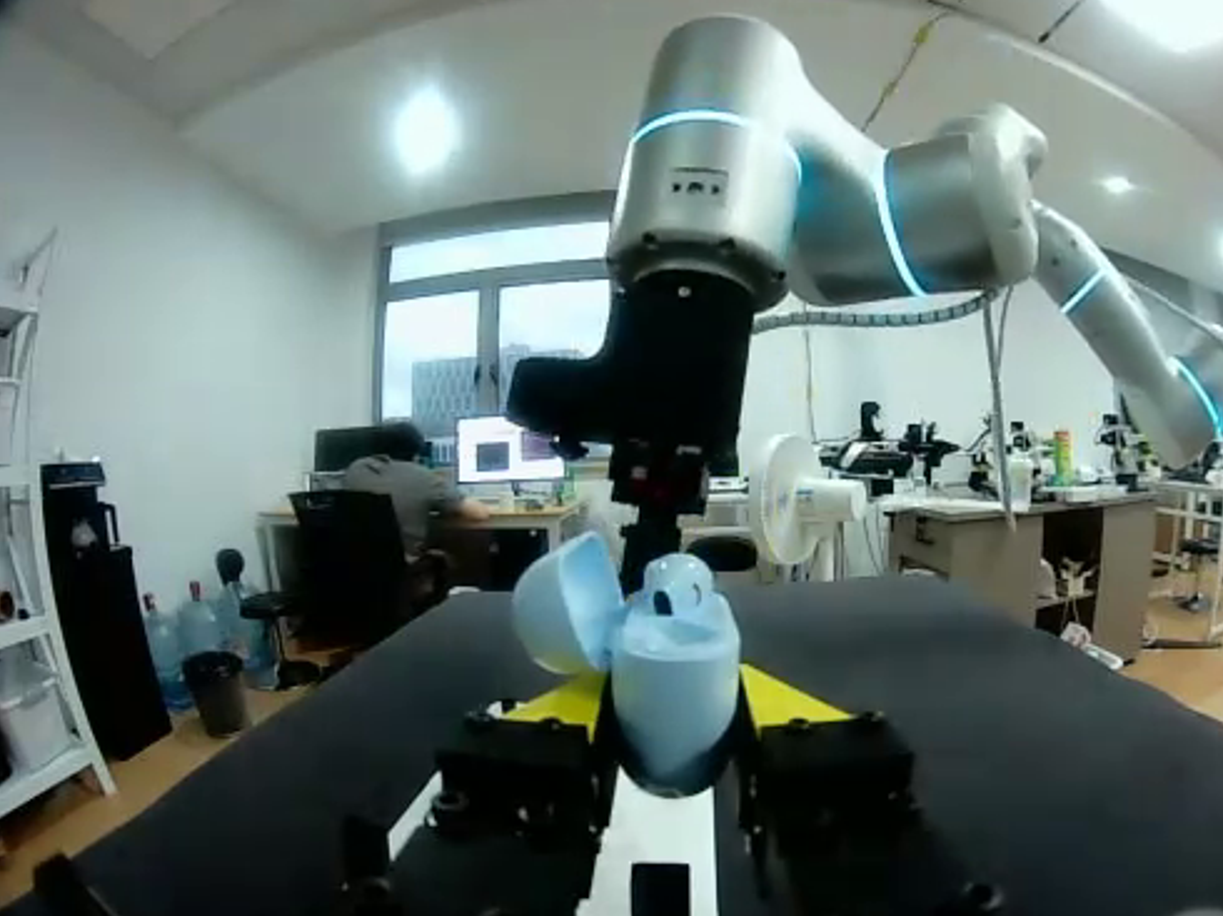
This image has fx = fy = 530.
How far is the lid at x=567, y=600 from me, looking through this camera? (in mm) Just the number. 100
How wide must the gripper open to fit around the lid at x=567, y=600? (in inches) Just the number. 0.9
